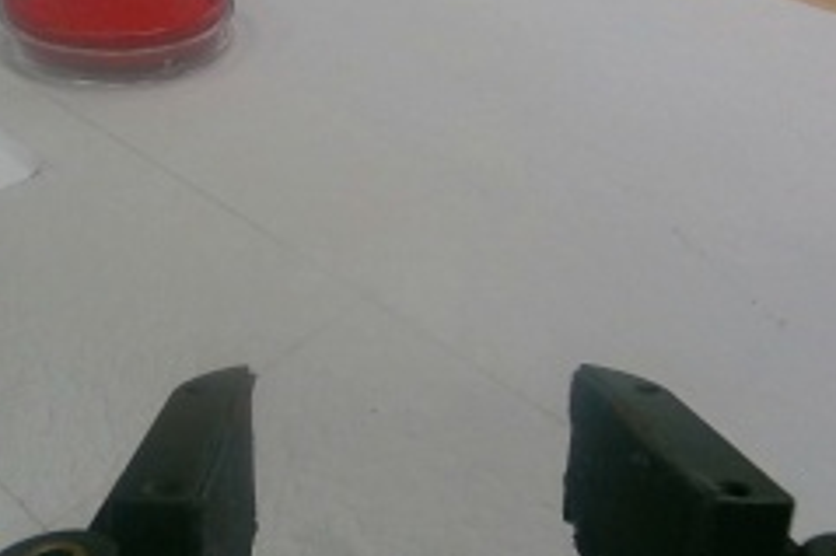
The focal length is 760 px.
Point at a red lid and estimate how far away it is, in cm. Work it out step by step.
Pixel: (106, 8)
Edges: (5, 6), (225, 6)
Size in the image = 225 − 5 = 220 px
True size ≈ 7.2 cm
Depth = focal length × true size / size in the image = 760 × 7.2 / 220 = 24.9 cm
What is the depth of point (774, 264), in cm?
21.1
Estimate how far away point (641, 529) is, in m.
0.080
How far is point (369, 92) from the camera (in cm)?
25.7
